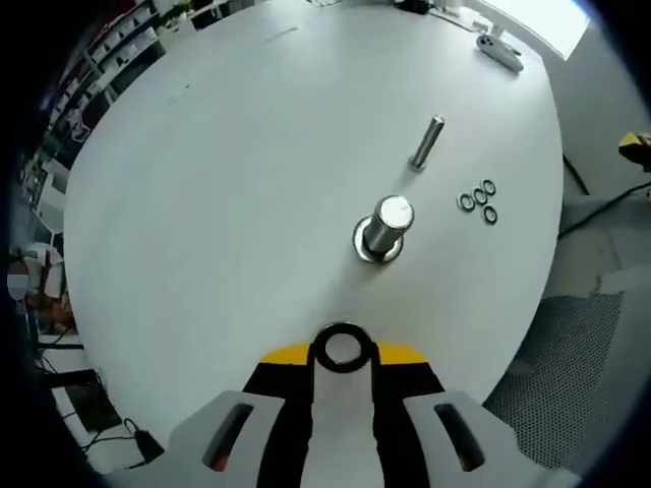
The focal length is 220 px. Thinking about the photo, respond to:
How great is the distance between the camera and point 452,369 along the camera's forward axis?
0.14 m

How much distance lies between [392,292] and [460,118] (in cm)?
22.2

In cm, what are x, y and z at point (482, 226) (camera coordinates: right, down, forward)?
(13.2, -2.0, 16.7)

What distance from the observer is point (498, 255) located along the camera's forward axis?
16.1 centimetres

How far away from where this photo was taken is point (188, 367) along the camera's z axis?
141 millimetres

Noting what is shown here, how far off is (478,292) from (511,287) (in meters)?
0.04

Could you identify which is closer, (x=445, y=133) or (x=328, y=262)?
(x=328, y=262)

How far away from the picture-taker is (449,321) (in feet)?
0.49

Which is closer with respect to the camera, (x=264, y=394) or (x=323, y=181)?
(x=264, y=394)

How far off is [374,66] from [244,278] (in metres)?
0.31

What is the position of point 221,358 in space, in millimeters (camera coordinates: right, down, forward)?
(-99, 93, 145)

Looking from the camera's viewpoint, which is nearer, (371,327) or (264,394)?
(264,394)

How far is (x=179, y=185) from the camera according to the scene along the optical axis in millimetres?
179

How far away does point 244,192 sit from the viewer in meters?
0.17

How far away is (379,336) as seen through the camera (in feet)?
0.49

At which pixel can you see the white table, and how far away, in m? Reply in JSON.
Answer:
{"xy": [203, 203], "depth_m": 0.174}

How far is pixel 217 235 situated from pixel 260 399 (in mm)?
149

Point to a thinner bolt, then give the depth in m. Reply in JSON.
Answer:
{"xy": [427, 142], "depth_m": 0.142}

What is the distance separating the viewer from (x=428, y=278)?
0.16 meters

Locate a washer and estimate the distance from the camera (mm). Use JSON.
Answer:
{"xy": [342, 348], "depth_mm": 148}

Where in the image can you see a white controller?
(500, 50)

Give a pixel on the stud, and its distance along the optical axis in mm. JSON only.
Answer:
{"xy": [386, 227], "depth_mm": 100}
